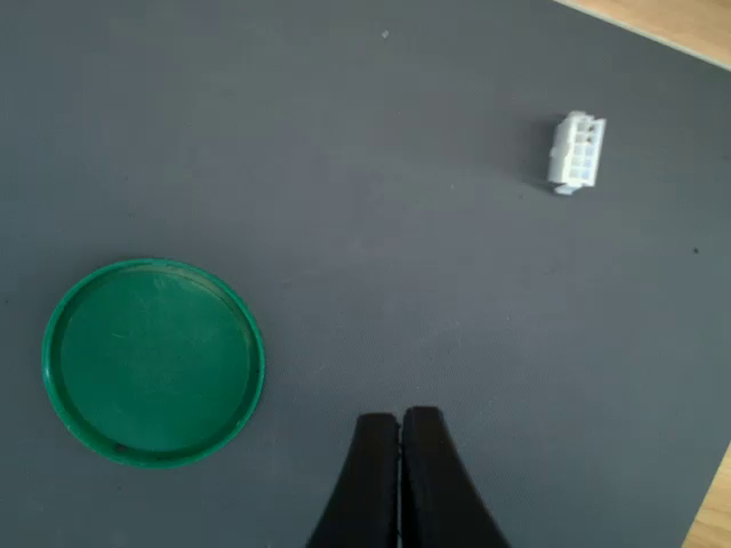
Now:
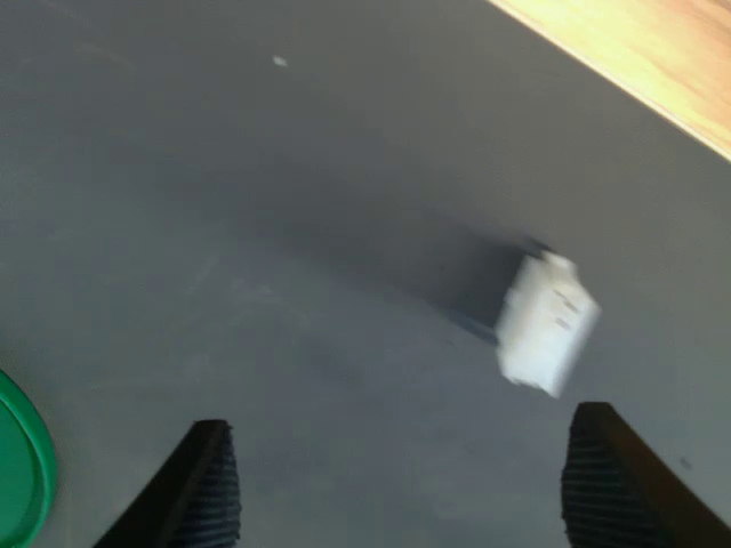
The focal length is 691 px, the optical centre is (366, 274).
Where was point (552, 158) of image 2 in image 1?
[557, 59]
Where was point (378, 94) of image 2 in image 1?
[446, 42]
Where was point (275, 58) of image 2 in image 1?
[382, 34]
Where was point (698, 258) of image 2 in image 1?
[662, 105]
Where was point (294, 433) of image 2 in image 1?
[428, 286]
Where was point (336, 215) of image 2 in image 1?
[432, 123]
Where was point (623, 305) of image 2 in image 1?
[625, 145]
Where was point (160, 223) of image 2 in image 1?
[323, 151]
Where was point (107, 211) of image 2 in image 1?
[289, 151]
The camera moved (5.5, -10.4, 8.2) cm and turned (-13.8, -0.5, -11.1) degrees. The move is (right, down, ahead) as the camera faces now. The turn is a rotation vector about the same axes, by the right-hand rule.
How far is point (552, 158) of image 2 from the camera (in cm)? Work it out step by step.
Match in image 1: (557, 59)
Lens distortion: small
Without the rotation = (557, 59) rotated by (13.8, 0.5, 11.1) degrees = (644, -94)
Shift in y = -94 − 158 = -252 px
Pixels from centre = -94 − 274 = -368 px
Depth = (focal length × move down − pixels from centre × move ahead) / shift = (691 × (-10.4) − (-368) × 8.2) / (-252) = (-7186.4 − (-3017.6)) / (-252) = -4168.8 / (-252) = 16.5 cm
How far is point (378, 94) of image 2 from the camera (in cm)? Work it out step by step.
Match in image 1: (446, 42)
Lens distortion: small
Without the rotation = (446, 42) rotated by (13.8, 0.5, 11.1) degrees = (528, -139)
Shift in y = -139 − 94 = -233 px
Pixels from centre = -139 − 274 = -413 px
Depth = (focal length × move down − pixels from centre × move ahead) / shift = (691 × (-10.4) − (-413) × 8.2) / (-233) = (-7186.4 − (-3386.6)) / (-233) = -3799.8 / (-233) = 16.3 cm
